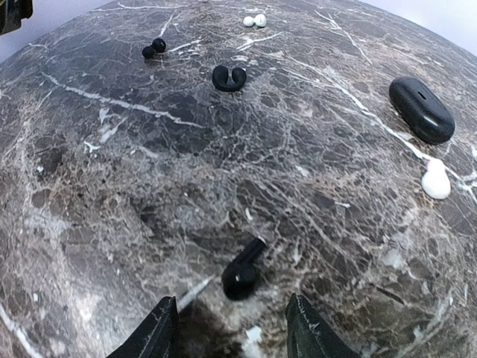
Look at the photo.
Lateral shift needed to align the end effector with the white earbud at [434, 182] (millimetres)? About 120 mm right, I think.
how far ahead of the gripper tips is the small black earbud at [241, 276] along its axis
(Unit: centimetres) Roughly 0.9 cm ahead of the tips.
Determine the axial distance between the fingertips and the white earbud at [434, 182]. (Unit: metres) Roughly 0.044 m.
